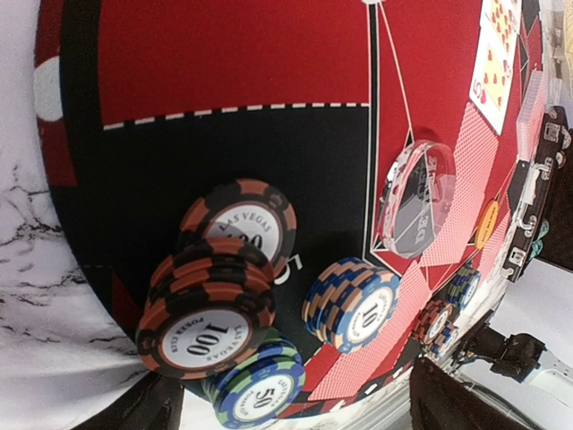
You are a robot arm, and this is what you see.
<question>Along the gripper's pointing direction, how far is the fingertip plane from the card @ x=492, y=75? (Unit: centimetres) No need to be exact. Say it as you would aloud.</question>
<answer>Thirteen centimetres.</answer>
<question>L/R offset to the card @ x=492, y=75 from the tips? (Unit: centimetres) No need to be exact. Say it as you would aloud.</question>
<answer>Right by fourteen centimetres.</answer>
